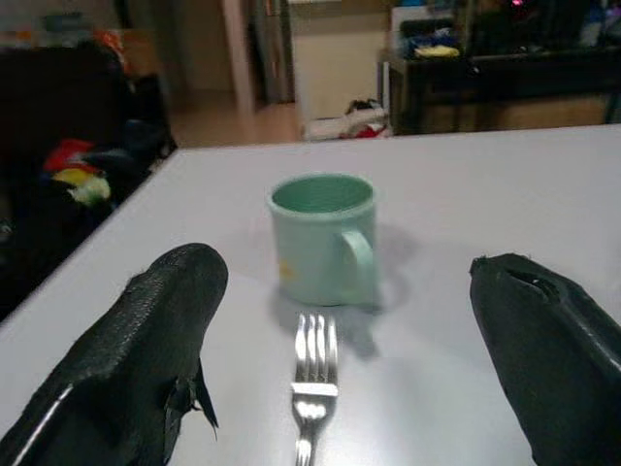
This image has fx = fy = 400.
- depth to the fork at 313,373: 23.2 centimetres.
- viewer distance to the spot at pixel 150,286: 7.2 centimetres.
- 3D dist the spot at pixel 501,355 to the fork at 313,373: 16.1 centimetres.
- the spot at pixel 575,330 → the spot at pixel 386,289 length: 23.9 centimetres.
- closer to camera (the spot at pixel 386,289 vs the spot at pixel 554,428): The spot at pixel 554,428.
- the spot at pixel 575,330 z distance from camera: 6.5 centimetres.
